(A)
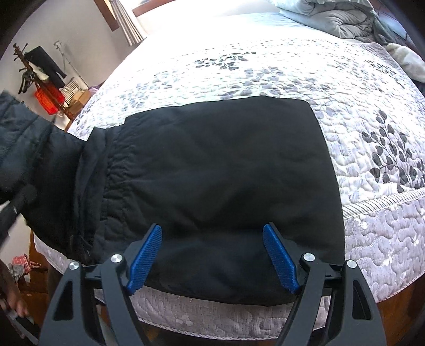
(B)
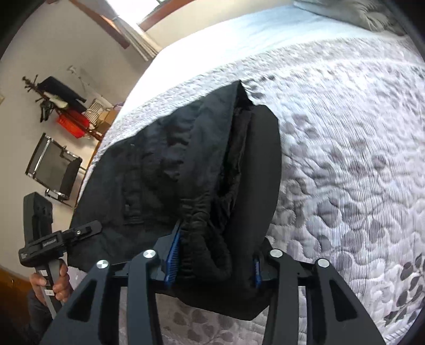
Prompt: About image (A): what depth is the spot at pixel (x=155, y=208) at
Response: 14.8 cm

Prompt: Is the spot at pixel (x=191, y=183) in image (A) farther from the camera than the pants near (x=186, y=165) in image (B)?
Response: Yep

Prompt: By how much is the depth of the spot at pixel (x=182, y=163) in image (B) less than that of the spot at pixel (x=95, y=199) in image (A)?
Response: 4.9 cm

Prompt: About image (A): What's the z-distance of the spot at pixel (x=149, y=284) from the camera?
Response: 13.2 cm

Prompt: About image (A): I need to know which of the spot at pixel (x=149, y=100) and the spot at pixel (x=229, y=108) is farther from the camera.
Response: The spot at pixel (x=149, y=100)

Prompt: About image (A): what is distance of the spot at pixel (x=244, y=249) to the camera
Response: 12.0 cm

